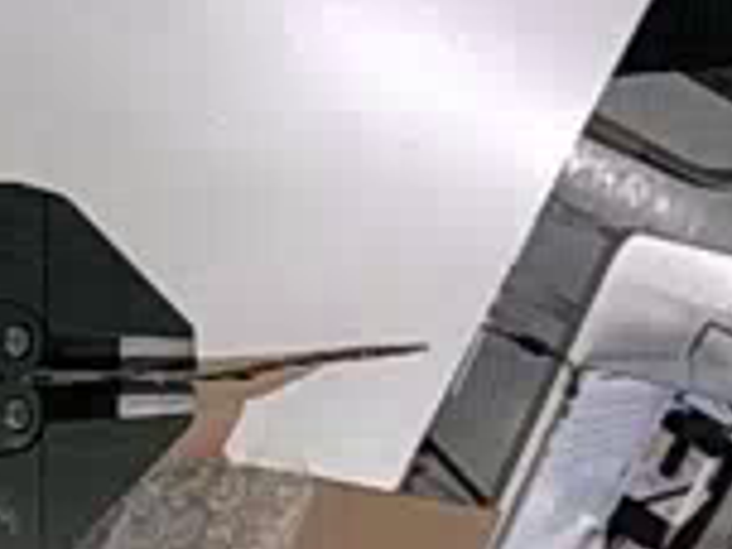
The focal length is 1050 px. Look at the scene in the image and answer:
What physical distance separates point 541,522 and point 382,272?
0.765m

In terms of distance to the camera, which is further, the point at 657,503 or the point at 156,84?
the point at 657,503

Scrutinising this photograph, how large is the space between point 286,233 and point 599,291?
656mm

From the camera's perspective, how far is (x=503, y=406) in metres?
2.855

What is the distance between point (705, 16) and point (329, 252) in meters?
0.836

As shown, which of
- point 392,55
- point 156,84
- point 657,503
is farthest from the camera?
point 657,503

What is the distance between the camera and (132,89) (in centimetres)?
33.8

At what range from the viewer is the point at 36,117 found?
1.044ft

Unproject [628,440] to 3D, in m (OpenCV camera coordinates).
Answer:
(0.333, 0.211, 1.288)

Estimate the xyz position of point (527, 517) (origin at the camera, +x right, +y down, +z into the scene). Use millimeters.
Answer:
(175, 265, 1115)

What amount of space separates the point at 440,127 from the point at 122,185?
156mm

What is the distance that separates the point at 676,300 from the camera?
48.12 inches

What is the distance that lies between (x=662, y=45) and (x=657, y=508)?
60.7 centimetres

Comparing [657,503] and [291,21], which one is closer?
[291,21]

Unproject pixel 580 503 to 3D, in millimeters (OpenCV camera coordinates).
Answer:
(263, 283, 1254)

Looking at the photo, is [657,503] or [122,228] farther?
[657,503]

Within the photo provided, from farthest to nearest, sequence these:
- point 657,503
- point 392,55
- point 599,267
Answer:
point 657,503
point 599,267
point 392,55

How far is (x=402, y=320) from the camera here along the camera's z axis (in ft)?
1.662

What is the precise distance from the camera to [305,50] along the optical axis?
38.2cm

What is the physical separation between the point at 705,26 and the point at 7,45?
98.0 centimetres

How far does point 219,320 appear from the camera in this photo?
413mm

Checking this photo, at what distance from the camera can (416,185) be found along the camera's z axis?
1.528 feet

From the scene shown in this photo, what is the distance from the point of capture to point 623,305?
1.080 meters
